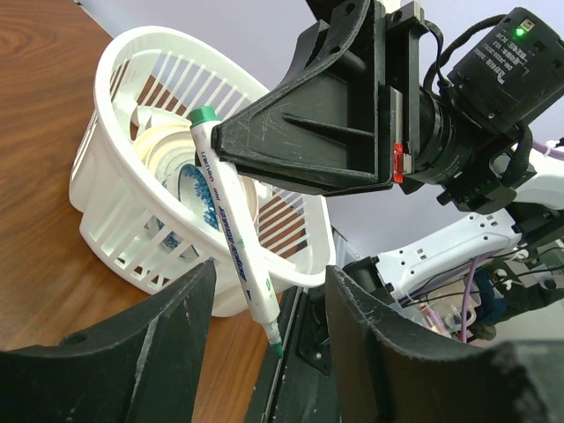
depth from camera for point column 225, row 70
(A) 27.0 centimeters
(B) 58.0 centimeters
B
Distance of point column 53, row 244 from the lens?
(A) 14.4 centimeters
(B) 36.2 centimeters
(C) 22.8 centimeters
B
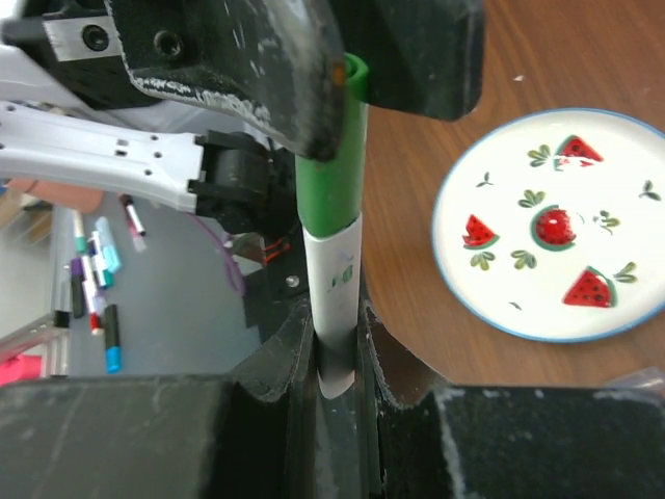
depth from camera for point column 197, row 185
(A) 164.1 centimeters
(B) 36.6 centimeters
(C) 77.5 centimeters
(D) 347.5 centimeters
B
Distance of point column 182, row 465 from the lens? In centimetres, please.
3.1 centimeters
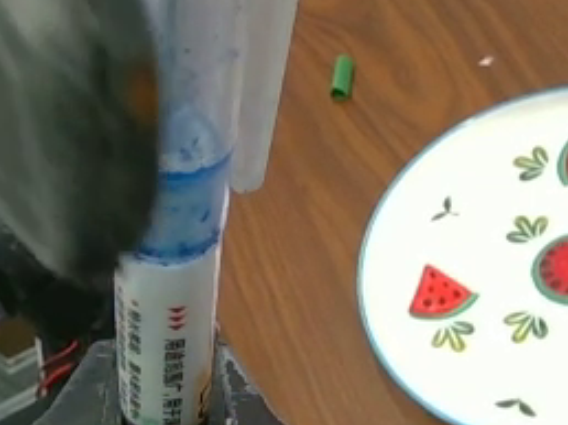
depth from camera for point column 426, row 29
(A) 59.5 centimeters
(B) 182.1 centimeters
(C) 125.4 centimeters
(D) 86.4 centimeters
A
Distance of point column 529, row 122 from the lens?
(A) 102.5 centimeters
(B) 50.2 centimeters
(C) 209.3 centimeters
B
